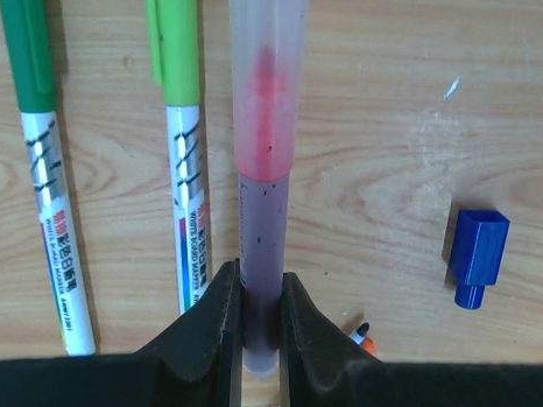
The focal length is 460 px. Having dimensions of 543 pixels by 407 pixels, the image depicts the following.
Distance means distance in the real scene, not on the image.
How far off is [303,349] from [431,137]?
0.091m

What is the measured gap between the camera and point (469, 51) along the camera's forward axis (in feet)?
0.449

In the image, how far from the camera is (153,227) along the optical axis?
16.0cm

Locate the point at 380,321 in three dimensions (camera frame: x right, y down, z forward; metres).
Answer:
(0.041, 0.044, 0.170)

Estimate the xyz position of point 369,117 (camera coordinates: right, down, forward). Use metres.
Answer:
(0.031, -0.027, 0.145)

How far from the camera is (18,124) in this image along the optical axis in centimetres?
14.9

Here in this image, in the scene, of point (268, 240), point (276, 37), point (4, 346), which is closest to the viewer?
point (276, 37)

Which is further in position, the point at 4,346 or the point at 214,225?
the point at 4,346

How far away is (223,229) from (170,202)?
0.067 ft

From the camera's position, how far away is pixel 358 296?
0.546 feet

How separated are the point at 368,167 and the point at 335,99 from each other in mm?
25

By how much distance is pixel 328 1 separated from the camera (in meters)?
0.134

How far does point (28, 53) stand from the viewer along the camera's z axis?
130 millimetres

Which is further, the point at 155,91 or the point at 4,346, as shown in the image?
the point at 4,346

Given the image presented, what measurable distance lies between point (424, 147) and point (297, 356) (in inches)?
3.68

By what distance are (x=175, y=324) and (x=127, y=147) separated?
2.98 inches

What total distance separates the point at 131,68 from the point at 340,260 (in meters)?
0.094

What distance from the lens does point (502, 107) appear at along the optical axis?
142 mm

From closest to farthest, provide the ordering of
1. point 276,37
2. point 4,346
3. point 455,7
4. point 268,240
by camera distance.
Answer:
point 276,37
point 268,240
point 455,7
point 4,346

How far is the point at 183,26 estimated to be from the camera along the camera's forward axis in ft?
0.420

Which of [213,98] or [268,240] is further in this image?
[213,98]

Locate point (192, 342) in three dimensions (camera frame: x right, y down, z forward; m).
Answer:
(-0.015, 0.026, 0.085)

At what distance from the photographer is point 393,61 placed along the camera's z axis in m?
0.139
